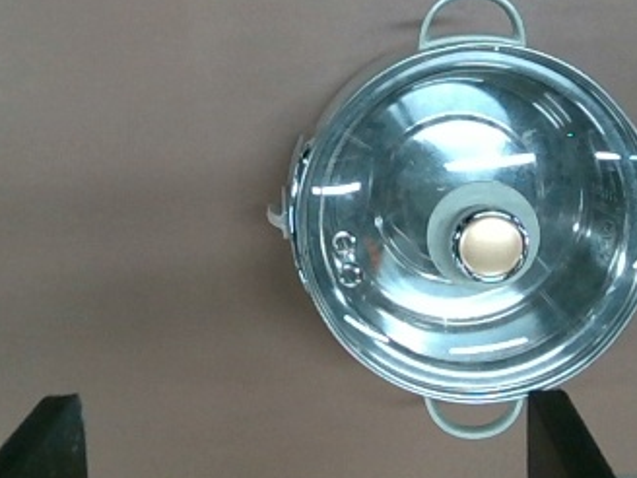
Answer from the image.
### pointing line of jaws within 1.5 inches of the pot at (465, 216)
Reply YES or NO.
NO

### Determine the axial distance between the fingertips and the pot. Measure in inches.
11.5 inches in the pointing direction.

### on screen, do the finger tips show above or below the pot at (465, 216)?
In the shot, the finger tips are below the pot at (465, 216).

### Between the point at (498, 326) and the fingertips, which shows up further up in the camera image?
In the camera image, the point at (498, 326) appears further up.

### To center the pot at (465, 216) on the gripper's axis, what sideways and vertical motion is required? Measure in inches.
Move the gripper 3.1 inches to the right and 1.0 inches down.

